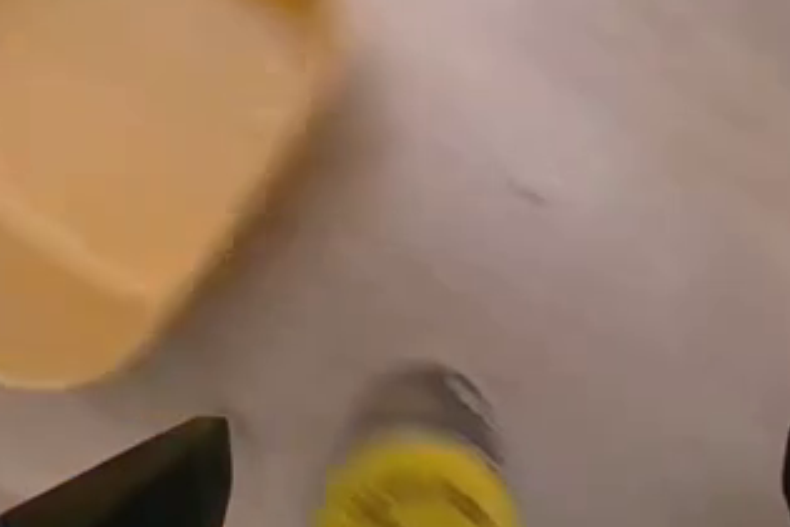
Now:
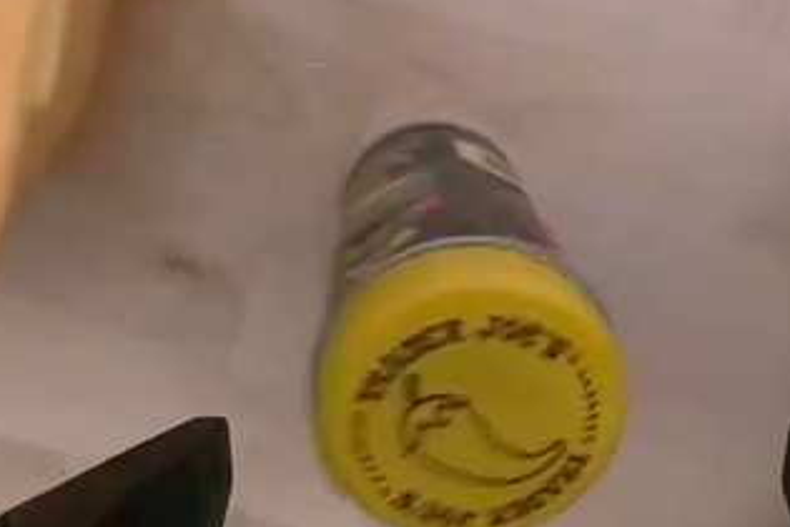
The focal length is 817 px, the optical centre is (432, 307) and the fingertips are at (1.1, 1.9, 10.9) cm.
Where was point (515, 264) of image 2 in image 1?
[468, 454]
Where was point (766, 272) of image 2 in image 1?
out of view
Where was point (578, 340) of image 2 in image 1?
[494, 514]
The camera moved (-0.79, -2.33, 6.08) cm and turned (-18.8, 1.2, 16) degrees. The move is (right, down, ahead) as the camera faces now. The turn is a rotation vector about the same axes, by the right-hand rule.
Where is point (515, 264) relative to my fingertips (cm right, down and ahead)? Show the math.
In image 1: (468, 454)
Lens distortion: small
With the camera's turn undone = (468, 454) rotated by (18.8, -1.2, -16) degrees = (452, 174)
Shift in y = 174 - 264 = -90 px
Pixels from centre = 174 - 307 = -133 px
Depth = (focal length * move down - pixels from centre * move ahead) / shift = (817 * (-2.33) - (-133) * 6.08) / (-90) = (-1903.61 - (-808.64)) / (-90) = -1094.97 / (-90) = 12.2 cm
Right of the camera = (x - centre x) * depth / focal length = (515 - 432) * 12.2 / 817 = 1.2 cm
Down from the camera = (y - centre y) * depth / focal length = (264 - 307) * 12.2 / 817 = -0.6 cm
Offset = (right, down, depth) - fingertips = (1.2, -0.6, 12.2) - (1.1, 1.9, 10.9) = (0.1, -2.5, 1.3) cm
Is that point where the fingertips would close? no
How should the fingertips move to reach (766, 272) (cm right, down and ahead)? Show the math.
In image 1: out of view, so can't triangulate
Estimated depth ≈ 23.3 cm
Right of the camera = (x - centre x) * depth / focal length = (766 - 432) * 23.3 / 817 = 9.5 cm
Down from the camera = (y - centre y) * depth / focal length = (272 - 307) * 23.3 / 817 = -1.0 cm
Offset = (right, down, depth) - fingertips = (9.5, -1.0, 23.3) - (1.1, 1.9, 10.9) = (8.4, -2.9, 12.4) cm
Is that point where the fingertips would close? no
